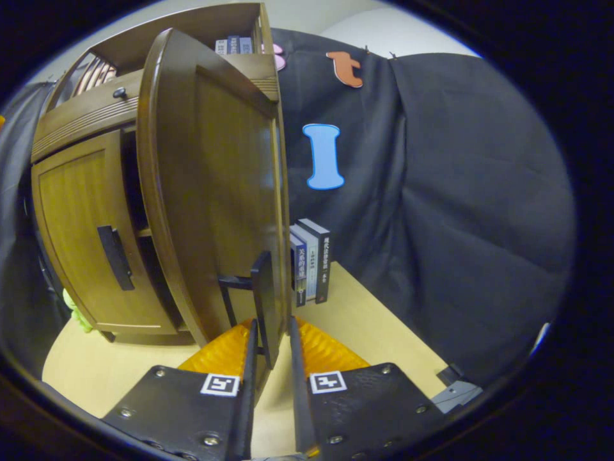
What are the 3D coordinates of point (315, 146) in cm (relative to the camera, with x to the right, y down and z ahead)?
(4.4, -36.1, 73.0)

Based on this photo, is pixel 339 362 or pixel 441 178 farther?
pixel 441 178

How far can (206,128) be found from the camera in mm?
95

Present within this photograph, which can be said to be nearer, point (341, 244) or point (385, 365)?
point (385, 365)

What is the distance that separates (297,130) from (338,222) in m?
0.446

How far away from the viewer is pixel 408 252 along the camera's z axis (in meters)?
0.837

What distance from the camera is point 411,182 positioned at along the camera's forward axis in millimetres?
799

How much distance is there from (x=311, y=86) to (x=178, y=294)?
2.931 ft

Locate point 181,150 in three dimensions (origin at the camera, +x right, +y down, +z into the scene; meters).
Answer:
(-0.059, -0.046, 0.080)

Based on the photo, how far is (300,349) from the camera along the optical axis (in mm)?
88

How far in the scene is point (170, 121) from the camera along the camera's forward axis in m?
0.067

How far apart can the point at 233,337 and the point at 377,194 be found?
86.8cm

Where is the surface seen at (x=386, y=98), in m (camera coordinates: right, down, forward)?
(0.402, -0.680, 0.714)

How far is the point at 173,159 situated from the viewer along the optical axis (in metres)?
0.075

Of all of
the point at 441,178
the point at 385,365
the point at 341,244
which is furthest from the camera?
the point at 341,244

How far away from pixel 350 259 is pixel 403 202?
38.1cm

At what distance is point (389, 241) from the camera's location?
0.946 meters

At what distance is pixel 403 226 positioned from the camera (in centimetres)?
86.2

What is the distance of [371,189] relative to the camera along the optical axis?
837mm

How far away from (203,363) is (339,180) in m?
0.810

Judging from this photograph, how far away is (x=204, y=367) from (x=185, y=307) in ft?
0.130

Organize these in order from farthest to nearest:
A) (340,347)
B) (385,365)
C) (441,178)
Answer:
(441,178) → (340,347) → (385,365)

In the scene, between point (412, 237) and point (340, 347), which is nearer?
point (340, 347)
